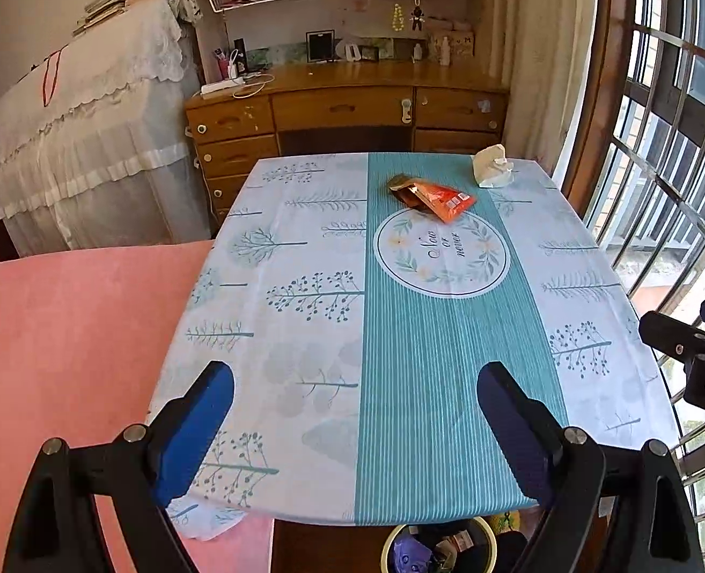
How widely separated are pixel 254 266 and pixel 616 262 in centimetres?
101.2

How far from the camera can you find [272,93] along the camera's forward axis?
95.6 cm

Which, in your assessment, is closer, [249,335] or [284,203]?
[249,335]

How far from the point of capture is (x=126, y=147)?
960 millimetres

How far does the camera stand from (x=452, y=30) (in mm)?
1071

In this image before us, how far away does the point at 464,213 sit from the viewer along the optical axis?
52.2 cm

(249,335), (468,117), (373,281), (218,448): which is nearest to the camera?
(218,448)

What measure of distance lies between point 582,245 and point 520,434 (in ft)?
1.726

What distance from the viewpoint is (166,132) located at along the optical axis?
3.353 ft

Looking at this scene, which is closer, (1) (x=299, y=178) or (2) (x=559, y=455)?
(2) (x=559, y=455)

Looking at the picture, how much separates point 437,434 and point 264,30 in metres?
1.622

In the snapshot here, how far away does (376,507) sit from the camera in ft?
0.820

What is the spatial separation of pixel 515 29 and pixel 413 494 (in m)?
1.167

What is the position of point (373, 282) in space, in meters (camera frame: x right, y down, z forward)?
(0.028, -0.005, 0.430)

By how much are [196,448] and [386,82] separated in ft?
3.679

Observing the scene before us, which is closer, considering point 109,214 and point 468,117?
point 468,117

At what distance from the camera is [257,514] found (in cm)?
26.1

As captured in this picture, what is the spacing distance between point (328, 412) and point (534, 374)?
0.760ft

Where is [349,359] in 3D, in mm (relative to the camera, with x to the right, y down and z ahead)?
(-3, 80, 357)

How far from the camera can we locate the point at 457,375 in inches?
13.20

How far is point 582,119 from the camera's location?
0.708 metres

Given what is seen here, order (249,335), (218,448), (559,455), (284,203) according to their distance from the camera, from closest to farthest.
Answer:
1. (559,455)
2. (218,448)
3. (249,335)
4. (284,203)

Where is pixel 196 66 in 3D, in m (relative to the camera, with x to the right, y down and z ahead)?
(-0.666, -0.932, 1.061)
